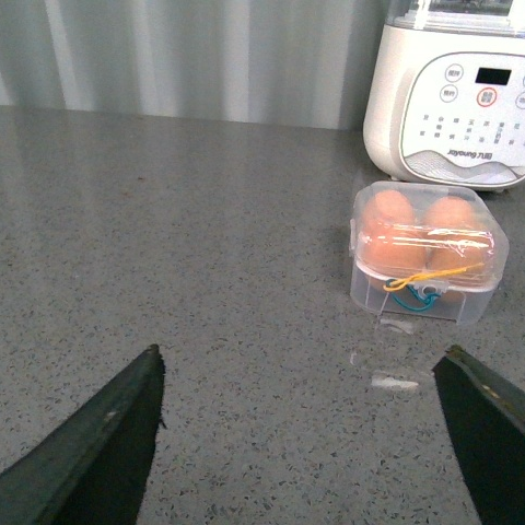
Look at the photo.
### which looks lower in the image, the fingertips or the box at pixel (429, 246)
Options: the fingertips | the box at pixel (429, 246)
the fingertips

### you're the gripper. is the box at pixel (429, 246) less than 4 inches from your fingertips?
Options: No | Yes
No

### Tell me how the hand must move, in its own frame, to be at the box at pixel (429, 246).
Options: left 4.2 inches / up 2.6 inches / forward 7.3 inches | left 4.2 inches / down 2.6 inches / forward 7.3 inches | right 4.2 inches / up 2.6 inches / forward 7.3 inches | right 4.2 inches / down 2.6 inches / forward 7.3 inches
right 4.2 inches / down 2.6 inches / forward 7.3 inches

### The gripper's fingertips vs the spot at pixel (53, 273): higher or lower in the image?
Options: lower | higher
lower

